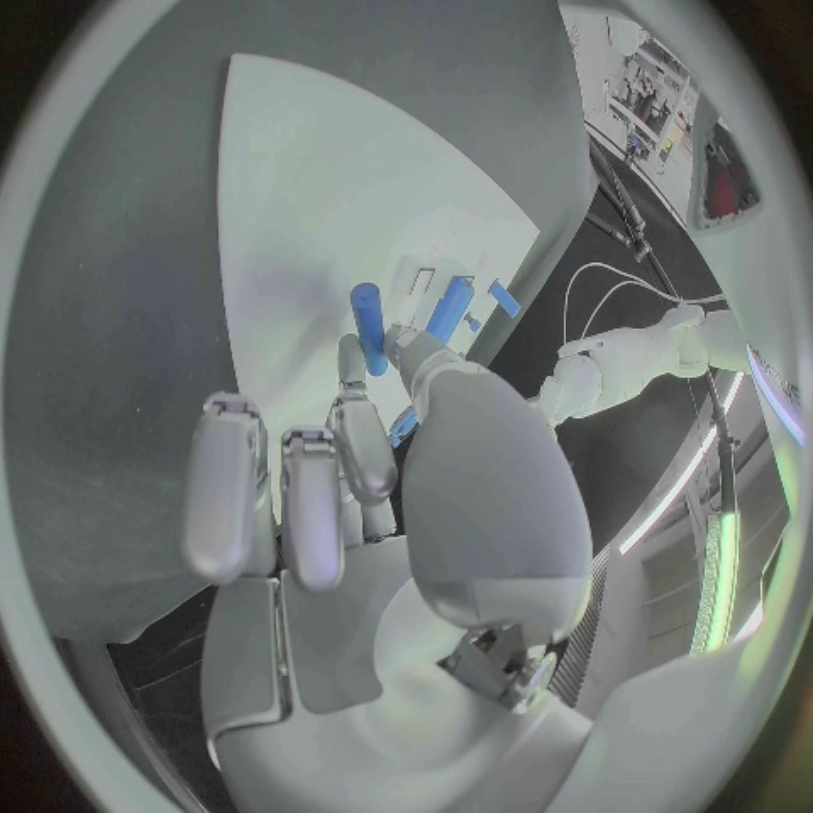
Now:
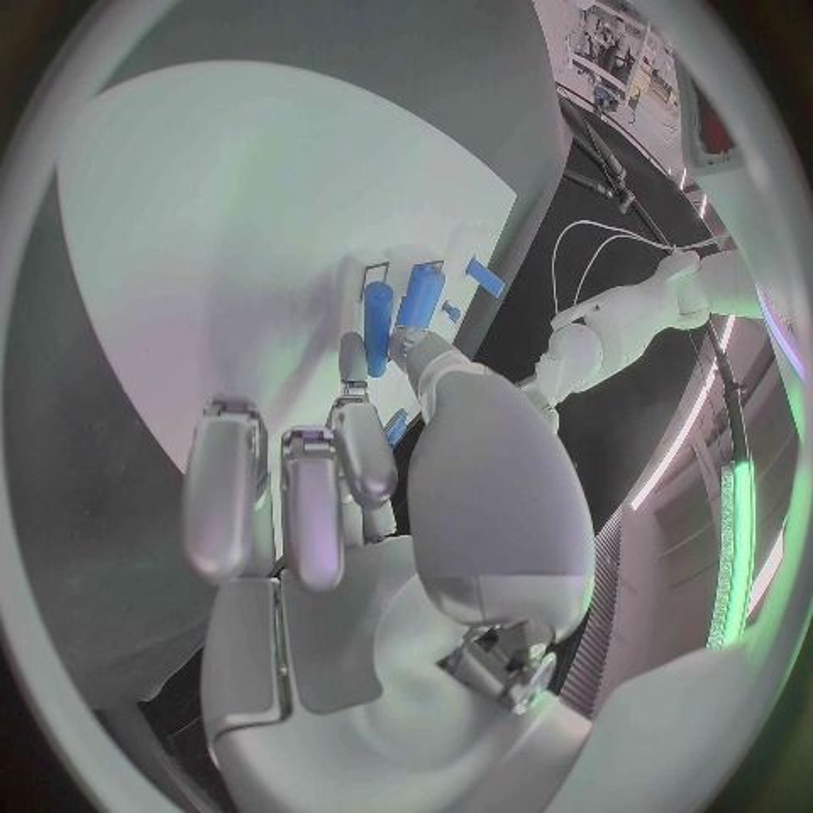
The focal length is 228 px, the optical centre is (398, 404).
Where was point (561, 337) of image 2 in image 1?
[566, 365]
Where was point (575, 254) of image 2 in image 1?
[587, 294]
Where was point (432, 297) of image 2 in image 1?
[462, 305]
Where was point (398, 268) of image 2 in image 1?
[440, 275]
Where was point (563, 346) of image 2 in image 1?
[566, 373]
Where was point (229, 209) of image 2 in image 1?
[344, 199]
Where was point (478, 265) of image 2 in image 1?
[499, 286]
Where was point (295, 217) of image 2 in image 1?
[382, 219]
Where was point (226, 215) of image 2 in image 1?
[341, 203]
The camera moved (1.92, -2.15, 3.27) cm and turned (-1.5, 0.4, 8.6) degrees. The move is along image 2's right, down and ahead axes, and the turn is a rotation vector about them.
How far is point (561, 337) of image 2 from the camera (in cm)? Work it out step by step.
Same point in image 1: (566, 365)
Lens distortion: too large to triangulate
Estimated depth ≈ 31.2 cm
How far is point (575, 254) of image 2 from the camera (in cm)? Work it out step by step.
Same point in image 1: (587, 294)
Lens distortion: too large to triangulate
Estimated depth ≈ 47.1 cm
